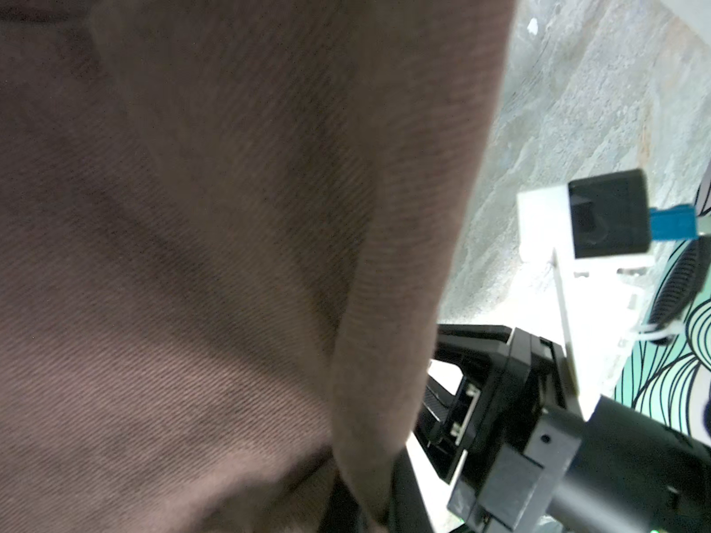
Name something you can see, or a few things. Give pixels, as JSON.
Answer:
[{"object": "trousers", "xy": [181, 231]}]

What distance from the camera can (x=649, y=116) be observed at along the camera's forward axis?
24.6cm

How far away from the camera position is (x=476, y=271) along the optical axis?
21.8 cm

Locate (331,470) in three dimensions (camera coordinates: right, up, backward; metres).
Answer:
(-0.009, -0.073, -0.113)

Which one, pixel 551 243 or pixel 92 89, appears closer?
pixel 92 89

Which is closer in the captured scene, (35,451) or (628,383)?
(35,451)

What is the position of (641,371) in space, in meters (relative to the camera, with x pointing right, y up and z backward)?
(0.474, -0.163, -0.467)

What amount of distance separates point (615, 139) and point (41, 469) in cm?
36.9

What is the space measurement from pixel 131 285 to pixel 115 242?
0.012m

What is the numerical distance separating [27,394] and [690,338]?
67.4cm

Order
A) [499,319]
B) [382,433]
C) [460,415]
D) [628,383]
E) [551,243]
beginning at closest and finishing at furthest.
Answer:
[382,433], [551,243], [460,415], [499,319], [628,383]

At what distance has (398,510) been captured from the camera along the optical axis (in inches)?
2.41

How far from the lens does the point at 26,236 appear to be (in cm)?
8.2

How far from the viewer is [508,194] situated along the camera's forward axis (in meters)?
0.208

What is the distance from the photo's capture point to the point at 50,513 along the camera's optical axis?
0.092 m

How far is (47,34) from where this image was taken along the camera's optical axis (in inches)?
3.35

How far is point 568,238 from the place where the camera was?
0.119m

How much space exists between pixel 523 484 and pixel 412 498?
68mm
